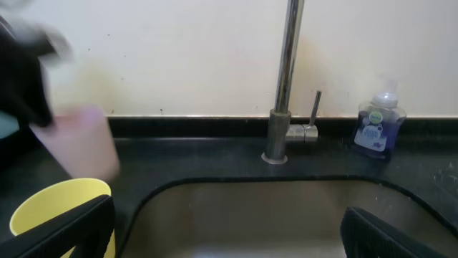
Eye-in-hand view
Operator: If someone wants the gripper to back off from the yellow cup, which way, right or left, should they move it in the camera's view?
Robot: right
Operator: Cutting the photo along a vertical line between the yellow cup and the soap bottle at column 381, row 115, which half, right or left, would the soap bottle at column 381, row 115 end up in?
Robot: right
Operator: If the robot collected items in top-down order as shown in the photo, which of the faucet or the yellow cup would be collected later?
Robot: the yellow cup
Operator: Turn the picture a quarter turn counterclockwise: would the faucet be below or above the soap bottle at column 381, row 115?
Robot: below
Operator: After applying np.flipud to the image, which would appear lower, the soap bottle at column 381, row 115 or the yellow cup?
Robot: the soap bottle
